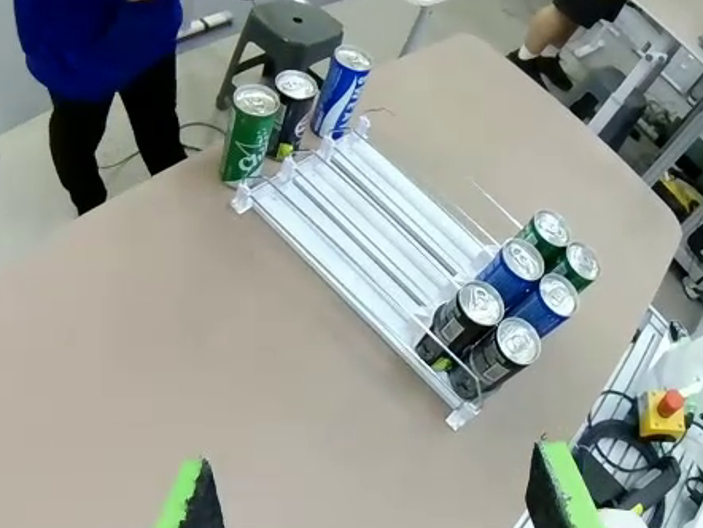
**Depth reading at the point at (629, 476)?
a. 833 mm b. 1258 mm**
a. 833 mm

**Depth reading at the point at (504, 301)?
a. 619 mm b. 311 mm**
a. 619 mm

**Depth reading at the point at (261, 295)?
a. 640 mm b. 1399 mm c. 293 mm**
a. 640 mm

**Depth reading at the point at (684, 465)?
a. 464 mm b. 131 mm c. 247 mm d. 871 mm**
d. 871 mm

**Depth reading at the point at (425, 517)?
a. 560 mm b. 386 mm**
a. 560 mm

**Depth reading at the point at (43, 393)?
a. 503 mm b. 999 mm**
a. 503 mm

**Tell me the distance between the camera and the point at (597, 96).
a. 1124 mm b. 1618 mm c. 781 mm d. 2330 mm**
d. 2330 mm

